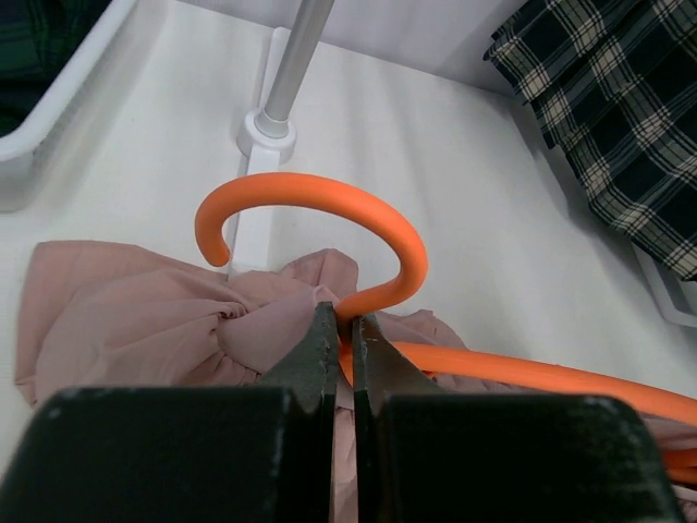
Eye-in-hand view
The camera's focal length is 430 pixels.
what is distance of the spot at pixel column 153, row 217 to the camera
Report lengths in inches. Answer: about 14.0 in
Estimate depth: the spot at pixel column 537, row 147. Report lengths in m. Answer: about 0.655 m
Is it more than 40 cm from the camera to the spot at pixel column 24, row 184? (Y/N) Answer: N
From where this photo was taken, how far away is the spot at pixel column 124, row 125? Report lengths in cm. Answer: about 39.7 cm
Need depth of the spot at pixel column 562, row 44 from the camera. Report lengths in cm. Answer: about 55.6 cm
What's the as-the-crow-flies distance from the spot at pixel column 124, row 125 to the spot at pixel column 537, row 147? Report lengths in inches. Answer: about 22.2 in
